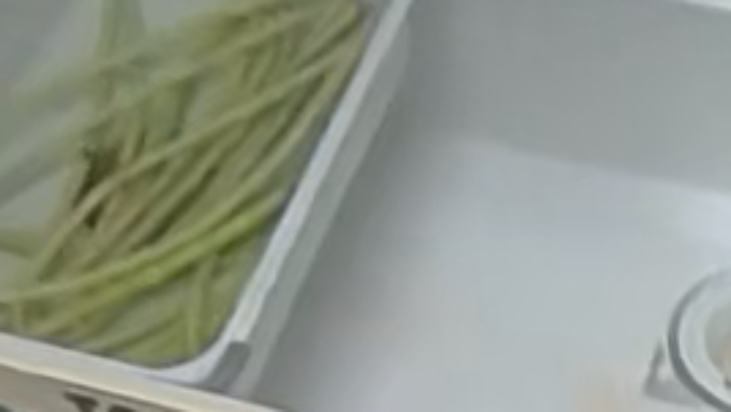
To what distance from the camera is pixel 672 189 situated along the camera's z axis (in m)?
1.019

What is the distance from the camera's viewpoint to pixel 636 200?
1027mm

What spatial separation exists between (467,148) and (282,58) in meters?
0.146

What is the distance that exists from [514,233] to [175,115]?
9.23 inches

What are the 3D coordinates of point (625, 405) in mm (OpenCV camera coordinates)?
(150, 115, 975)

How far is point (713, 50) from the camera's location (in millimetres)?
937

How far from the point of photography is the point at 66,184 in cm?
92.7

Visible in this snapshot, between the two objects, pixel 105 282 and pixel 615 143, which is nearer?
pixel 105 282

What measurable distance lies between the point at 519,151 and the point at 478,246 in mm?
67

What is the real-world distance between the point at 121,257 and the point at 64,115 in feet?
0.382

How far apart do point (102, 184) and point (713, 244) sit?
375 mm

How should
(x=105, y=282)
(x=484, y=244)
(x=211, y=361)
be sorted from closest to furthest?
(x=211, y=361) → (x=105, y=282) → (x=484, y=244)

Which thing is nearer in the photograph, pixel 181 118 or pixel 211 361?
pixel 211 361

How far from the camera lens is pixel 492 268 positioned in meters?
1.056

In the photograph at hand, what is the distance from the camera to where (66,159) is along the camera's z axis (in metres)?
0.937

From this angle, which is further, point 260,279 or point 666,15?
point 666,15

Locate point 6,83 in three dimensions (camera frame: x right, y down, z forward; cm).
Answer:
(-19.7, -6.8, 94.4)

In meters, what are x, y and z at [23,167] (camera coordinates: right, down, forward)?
(-0.186, -0.021, 0.933)

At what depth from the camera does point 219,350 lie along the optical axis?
0.771 meters

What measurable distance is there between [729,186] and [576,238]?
0.099 meters

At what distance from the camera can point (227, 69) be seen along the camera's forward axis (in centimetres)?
94.4

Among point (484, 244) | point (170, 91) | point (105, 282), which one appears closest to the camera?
point (105, 282)

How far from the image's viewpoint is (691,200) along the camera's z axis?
3.343 ft
